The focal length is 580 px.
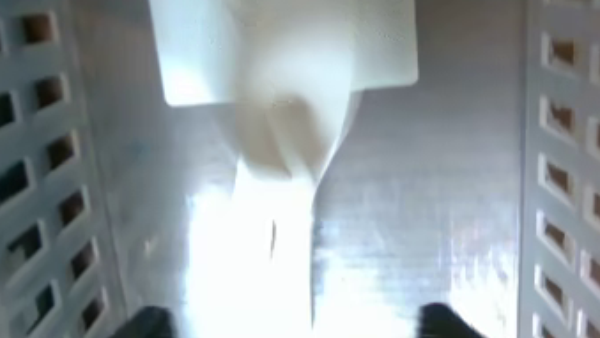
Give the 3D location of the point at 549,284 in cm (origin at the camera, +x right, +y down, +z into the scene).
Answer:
(6.0, 2.8, 14.0)

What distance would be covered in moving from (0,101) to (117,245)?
5.7 cm

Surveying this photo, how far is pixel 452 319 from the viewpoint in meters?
0.088

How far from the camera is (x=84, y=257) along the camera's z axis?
13.3 cm

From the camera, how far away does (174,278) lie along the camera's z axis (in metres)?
0.153

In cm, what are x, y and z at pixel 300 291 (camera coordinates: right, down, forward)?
(0.0, 3.2, 15.4)

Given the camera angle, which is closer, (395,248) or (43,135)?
(43,135)

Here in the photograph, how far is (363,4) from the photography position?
5.02 inches

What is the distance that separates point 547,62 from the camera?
125 mm

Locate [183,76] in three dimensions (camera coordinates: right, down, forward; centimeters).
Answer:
(-2.8, -2.2, 13.6)

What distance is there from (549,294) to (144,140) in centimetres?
10.5

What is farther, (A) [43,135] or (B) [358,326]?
(B) [358,326]

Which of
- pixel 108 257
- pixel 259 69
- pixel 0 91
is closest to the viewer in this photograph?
pixel 0 91

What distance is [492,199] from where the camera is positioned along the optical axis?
0.461 feet

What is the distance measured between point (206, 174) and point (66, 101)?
1.47 inches

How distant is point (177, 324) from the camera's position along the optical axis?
0.158 m

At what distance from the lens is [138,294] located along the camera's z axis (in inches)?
6.07

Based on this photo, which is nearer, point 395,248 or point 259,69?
point 259,69

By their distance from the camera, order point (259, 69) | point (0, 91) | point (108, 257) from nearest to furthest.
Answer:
point (0, 91), point (259, 69), point (108, 257)

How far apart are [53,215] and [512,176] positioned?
0.105m

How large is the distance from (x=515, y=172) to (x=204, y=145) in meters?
0.076

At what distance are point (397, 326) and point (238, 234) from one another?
0.162 ft

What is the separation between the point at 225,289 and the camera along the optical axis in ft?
0.506
